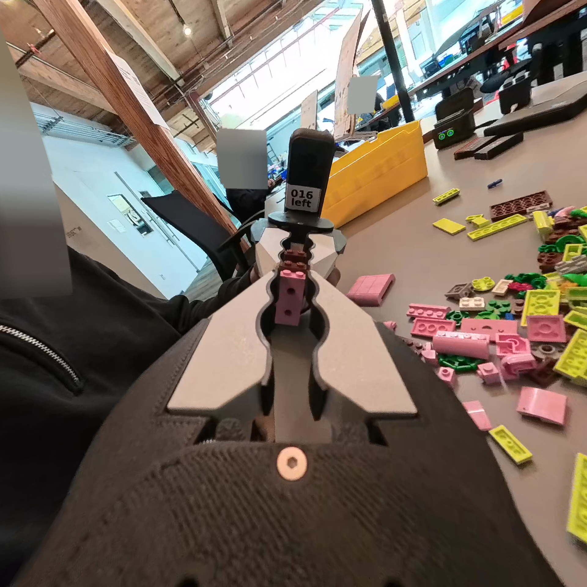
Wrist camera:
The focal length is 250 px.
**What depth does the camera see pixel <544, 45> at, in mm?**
1563

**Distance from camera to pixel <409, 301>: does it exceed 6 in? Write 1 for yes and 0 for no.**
1

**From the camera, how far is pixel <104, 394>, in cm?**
22.6

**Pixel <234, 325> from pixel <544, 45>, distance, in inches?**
106.4

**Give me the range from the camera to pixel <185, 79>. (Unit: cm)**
479.6

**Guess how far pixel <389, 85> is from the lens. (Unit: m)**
4.616

